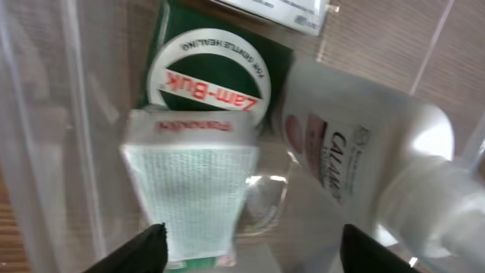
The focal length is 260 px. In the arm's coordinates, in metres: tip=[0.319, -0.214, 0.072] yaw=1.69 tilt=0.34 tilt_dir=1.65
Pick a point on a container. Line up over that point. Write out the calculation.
Container: at (428, 47)
Spot straight below the gripper: (210, 141)
Offset right in the picture: about 0.163 m
Offset up in the picture: about 0.052 m
Picture right, in the arm's axes = (cos(yaw), sin(yaw)) = (cos(1.69), sin(1.69)) = (-0.119, 0.993)
Picture up, in the arm's axes = (-sin(yaw), cos(yaw)) = (-0.993, -0.119)
Move = offset right * picture right + offset up * picture up = 0.163 * (-0.119, 0.993) + 0.052 * (-0.993, -0.119) = (-0.071, 0.156) m
Goal = tip + move = (0.319, -0.214) + (-0.071, 0.156) = (0.248, -0.058) m
Length of the move = sqrt((-0.071)^2 + 0.156^2) = 0.171 m
Lined up already (within 0.02 m)? 0.171 >= 0.02, so no
